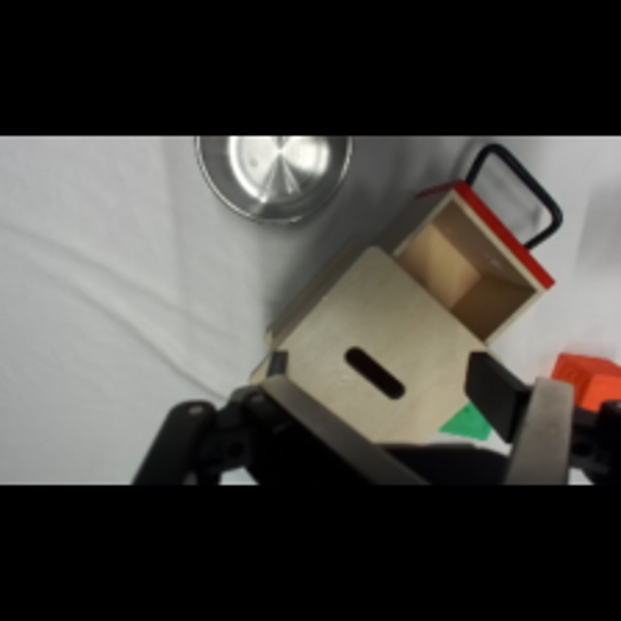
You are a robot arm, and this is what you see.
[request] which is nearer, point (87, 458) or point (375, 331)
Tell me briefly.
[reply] In the depth comparison of point (87, 458) and point (375, 331), the closer one is point (375, 331).
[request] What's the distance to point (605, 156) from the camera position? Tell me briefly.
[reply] The range from the camera to point (605, 156) is 12.7 inches.
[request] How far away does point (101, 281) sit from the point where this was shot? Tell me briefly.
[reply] The distance from the camera to point (101, 281) is 14.5 inches.
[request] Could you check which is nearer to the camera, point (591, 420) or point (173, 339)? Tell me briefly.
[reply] Between point (591, 420) and point (173, 339), the lens is nearest to point (591, 420).
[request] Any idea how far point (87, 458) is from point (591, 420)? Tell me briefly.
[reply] The distance of point (87, 458) from point (591, 420) is about 20.9 inches.
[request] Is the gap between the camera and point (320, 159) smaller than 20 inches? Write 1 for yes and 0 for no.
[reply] 1
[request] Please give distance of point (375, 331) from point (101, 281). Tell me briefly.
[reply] The vector from point (375, 331) to point (101, 281) has a length of 12.1 inches.
